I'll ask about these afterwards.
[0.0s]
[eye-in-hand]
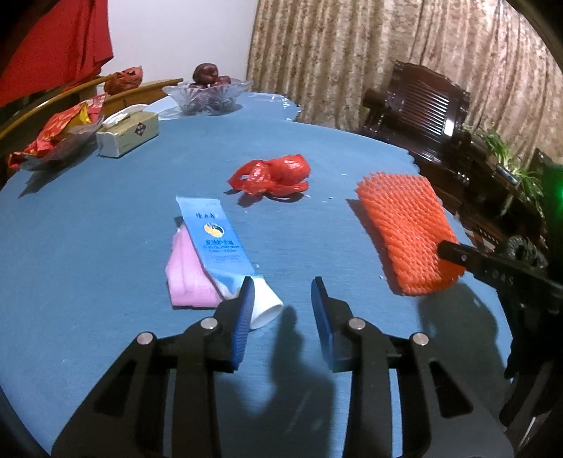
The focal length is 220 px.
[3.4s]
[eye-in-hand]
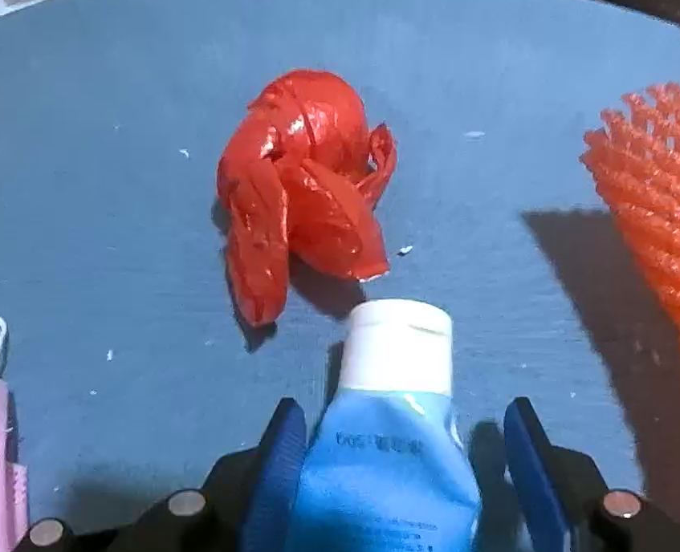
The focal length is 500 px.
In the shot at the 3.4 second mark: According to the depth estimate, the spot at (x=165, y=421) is thirteen centimetres from the camera.
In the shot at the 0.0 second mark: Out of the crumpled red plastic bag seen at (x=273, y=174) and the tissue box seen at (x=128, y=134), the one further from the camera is the tissue box.
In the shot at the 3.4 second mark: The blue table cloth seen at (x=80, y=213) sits eighteen centimetres from the camera.
